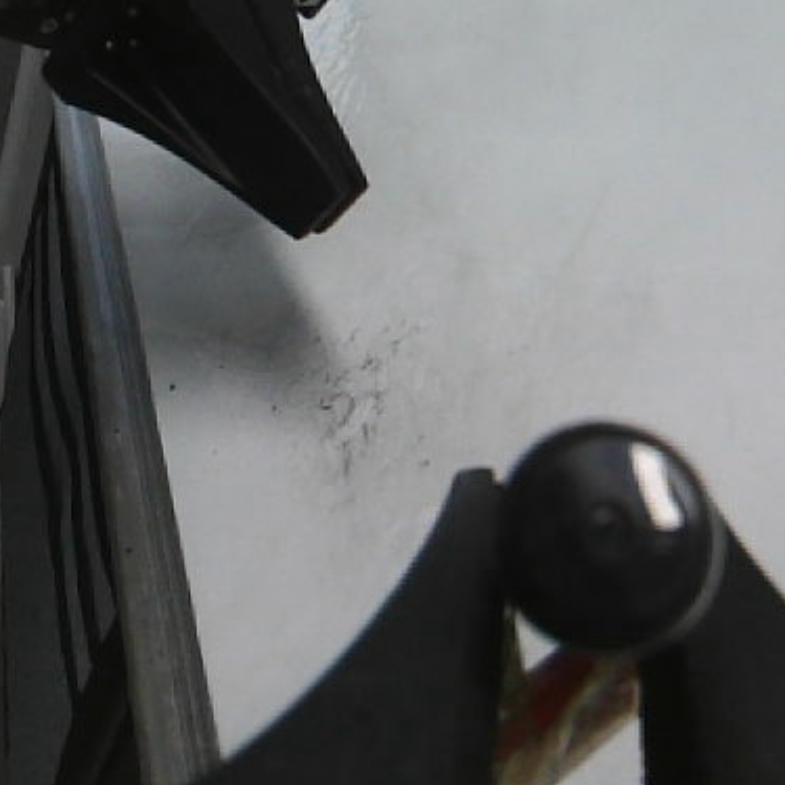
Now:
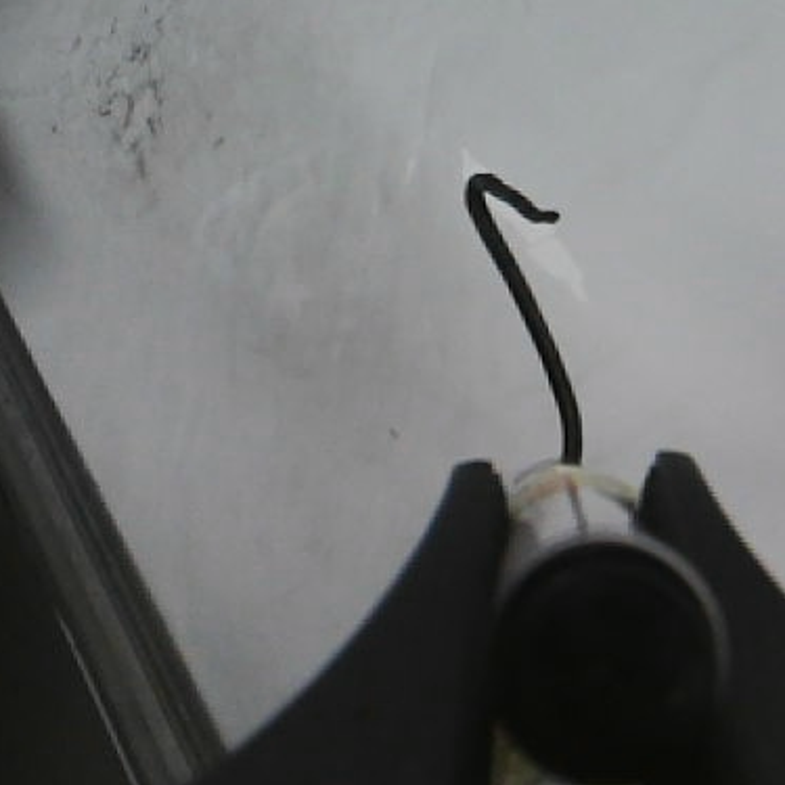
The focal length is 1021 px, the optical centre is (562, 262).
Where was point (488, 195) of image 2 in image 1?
hidden
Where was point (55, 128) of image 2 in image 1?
[275, 408]
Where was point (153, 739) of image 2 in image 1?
out of view
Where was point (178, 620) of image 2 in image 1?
out of view
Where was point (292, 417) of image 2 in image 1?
hidden
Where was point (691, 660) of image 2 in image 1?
on the gripper
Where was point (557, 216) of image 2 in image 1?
hidden
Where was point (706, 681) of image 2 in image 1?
on the gripper
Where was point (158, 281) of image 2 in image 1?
[334, 577]
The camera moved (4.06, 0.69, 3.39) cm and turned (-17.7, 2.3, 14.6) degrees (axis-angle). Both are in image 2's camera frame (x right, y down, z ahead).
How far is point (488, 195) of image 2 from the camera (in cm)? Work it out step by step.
In image 1: hidden, so can't triangulate
Depth by eye ≈ 22.5 cm
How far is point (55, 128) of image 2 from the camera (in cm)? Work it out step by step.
In image 1: (275, 408)
Lens distortion: small
Without the rotation = (275, 408) rotated by (17.7, -2.3, -14.6) degrees = (239, 167)
Shift in x = 239 − 55 = 184 px
Pixels from centre = 239 − 562 = -323 px
Depth = (focal length × move right − pixels from centre × move ahead) / shift = (1021 × 4.06 − (-323) × 3.39) / 184 = (4145.26 − (-1094.97)) / 184 = 5240.23 / 184 = 28.5 cm
